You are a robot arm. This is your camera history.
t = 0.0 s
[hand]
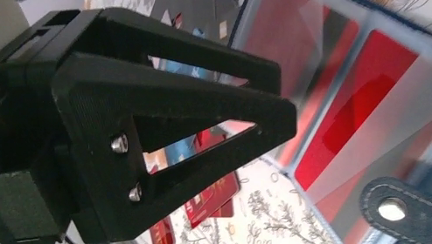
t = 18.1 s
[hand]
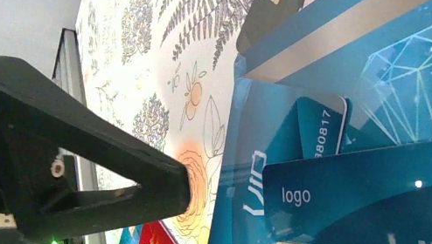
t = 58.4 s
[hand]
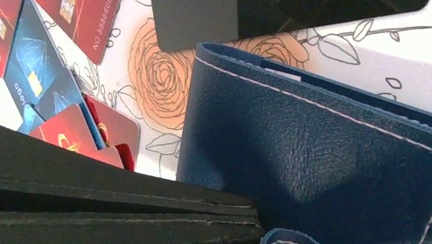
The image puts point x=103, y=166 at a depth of 3 inches.
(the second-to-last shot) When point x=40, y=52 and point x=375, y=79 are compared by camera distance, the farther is point x=40, y=52.
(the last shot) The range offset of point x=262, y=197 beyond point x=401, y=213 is 1 inch.
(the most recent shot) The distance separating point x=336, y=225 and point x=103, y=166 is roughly 2 inches.
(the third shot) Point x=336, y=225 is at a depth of 3 inches.
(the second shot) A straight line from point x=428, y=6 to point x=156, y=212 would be 4 inches long.
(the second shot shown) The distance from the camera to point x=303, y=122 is 4 inches.
